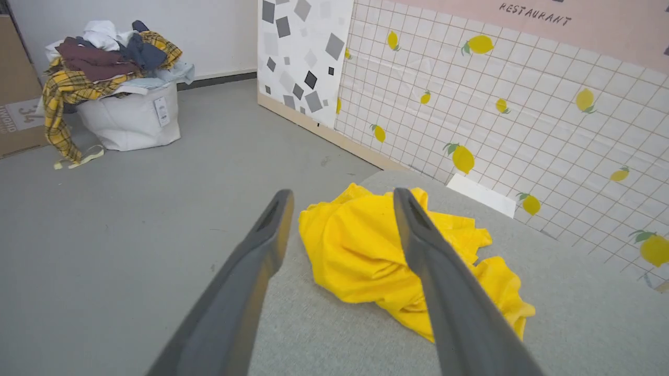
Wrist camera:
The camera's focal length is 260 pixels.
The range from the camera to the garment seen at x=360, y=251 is 25 cm.
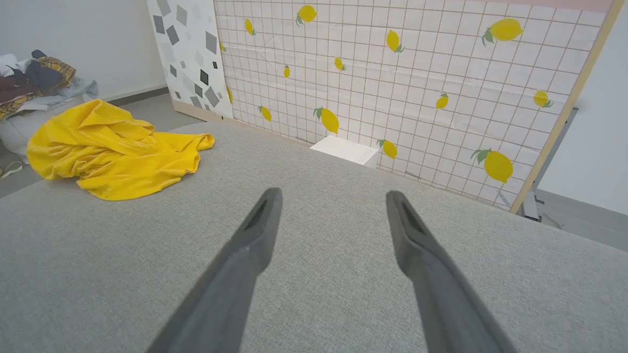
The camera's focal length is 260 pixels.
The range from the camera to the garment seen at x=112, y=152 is 38 cm.
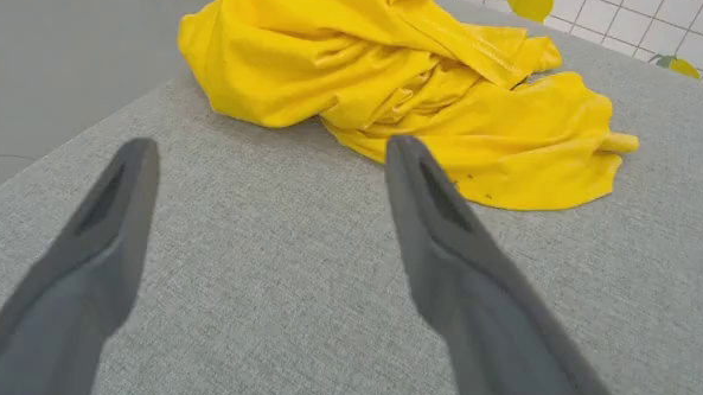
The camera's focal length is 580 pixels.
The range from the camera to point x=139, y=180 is 9 cm.
